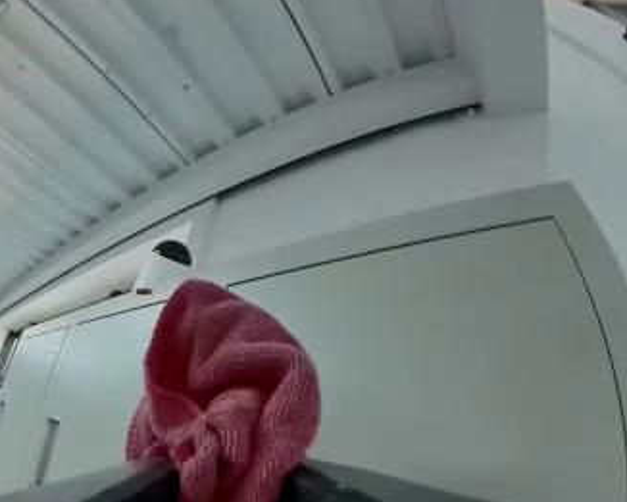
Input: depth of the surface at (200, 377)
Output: The camera is 93 mm from the surface at (200, 377).
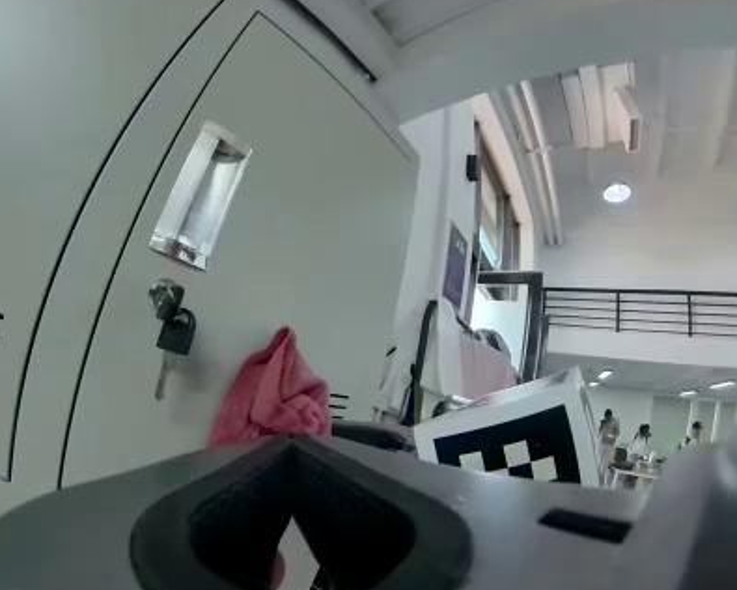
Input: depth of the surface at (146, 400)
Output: The camera is 133 mm from the surface at (146, 400).
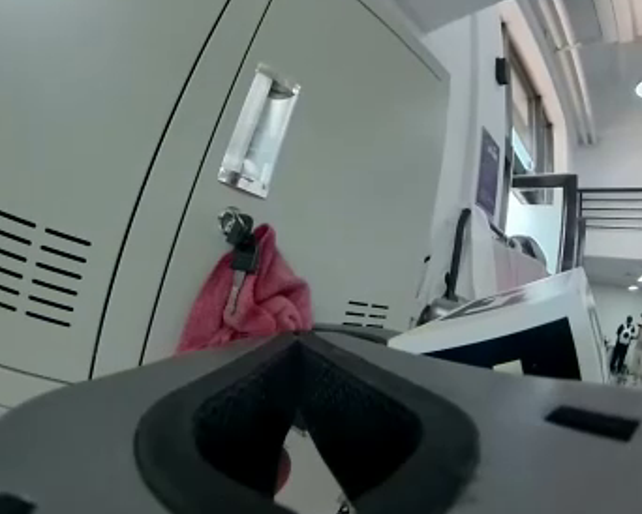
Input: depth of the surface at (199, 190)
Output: The camera is 181 mm from the surface at (199, 190).
